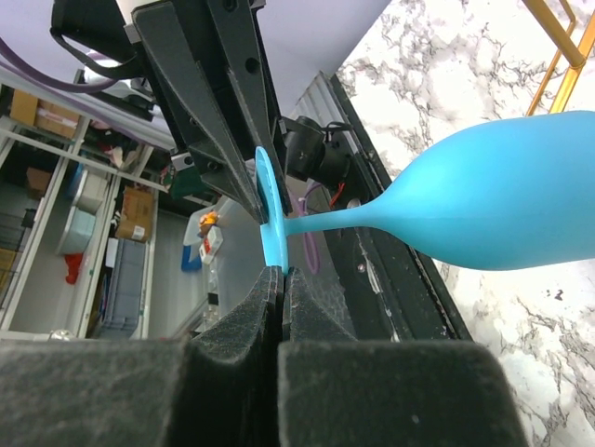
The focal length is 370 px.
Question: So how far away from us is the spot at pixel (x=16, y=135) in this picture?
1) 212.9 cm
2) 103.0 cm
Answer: 1

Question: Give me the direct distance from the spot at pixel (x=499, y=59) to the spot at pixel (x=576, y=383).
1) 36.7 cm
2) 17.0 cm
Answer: 1

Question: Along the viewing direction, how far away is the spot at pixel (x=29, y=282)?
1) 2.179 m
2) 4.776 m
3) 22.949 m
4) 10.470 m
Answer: 1

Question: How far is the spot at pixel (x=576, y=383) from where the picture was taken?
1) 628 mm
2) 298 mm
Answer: 2

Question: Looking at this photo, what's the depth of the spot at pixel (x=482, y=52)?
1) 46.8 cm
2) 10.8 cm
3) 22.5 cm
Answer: 1

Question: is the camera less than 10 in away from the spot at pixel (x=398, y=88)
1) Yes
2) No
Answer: 2

